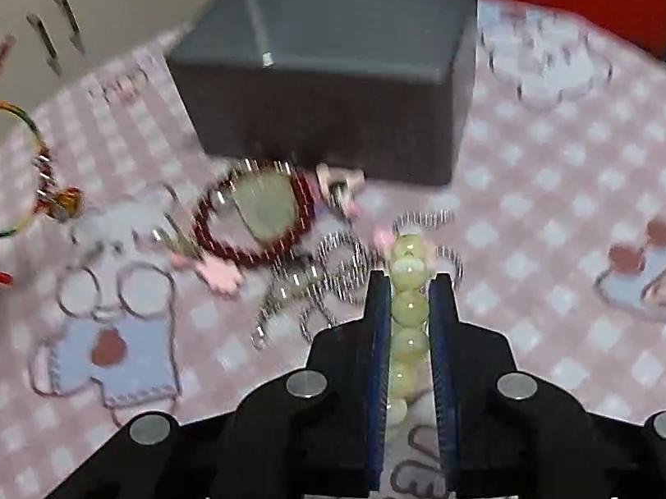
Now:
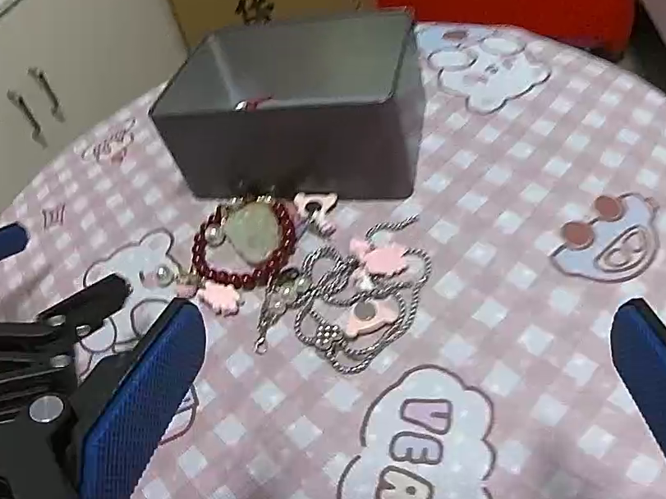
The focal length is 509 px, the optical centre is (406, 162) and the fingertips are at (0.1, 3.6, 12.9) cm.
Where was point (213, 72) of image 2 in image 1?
[244, 19]
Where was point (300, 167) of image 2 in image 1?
[327, 136]
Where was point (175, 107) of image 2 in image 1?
[197, 51]
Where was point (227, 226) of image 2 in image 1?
[237, 194]
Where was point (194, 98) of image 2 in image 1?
[218, 45]
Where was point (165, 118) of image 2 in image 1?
[180, 66]
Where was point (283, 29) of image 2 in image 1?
out of view
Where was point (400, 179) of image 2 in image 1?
[440, 168]
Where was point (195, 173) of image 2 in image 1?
[208, 127]
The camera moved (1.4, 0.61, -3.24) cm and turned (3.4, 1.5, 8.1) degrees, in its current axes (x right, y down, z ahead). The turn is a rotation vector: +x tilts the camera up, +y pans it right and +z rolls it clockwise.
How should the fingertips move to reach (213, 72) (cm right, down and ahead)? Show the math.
Match in image 1: (244, 19)
Lens distortion: too large to triangulate
Estimated depth ~ 32.8 cm
Right of the camera ~ -13.2 cm
Down from the camera ~ -6.1 cm
Offset = (right, down, depth) - fingertips = (-13.2, -6.1, 32.8) - (0.1, 3.6, 12.9) = (-13.3, -9.7, 19.9) cm
Would closing now pinch that exact spot? no
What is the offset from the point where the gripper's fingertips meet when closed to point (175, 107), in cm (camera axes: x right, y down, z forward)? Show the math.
Match in image 1: (197, 51)
Lens distortion: too large to triangulate
Estimated depth ~ 28.4 cm
Right of the camera ~ -14.0 cm
Down from the camera ~ -3.3 cm
Offset = (right, down, depth) - fingertips = (-14.0, -3.3, 28.4) - (0.1, 3.6, 12.9) = (-14.1, -6.9, 15.5) cm
Would closing now pinch that exact spot? no
